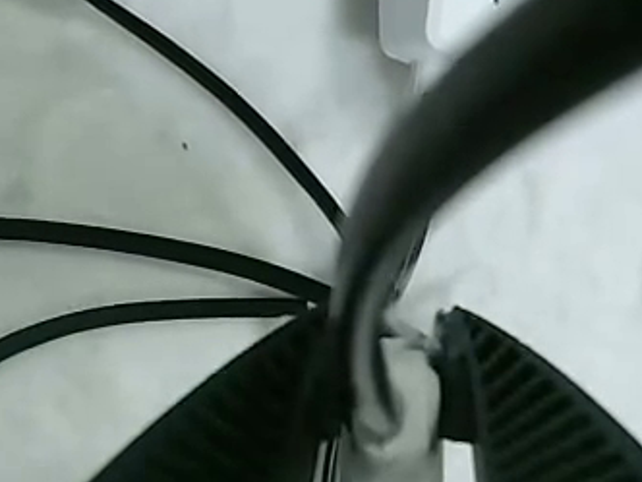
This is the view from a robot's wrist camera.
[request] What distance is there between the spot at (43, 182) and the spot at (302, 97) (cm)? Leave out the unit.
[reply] 6.6
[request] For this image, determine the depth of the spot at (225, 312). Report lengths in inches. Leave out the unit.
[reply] 8.5
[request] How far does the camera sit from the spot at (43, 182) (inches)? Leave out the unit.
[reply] 8.8
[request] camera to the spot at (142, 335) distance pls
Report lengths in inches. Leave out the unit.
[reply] 8.6
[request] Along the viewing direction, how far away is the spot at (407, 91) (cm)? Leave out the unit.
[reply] 21.8
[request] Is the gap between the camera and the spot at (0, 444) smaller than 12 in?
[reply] yep
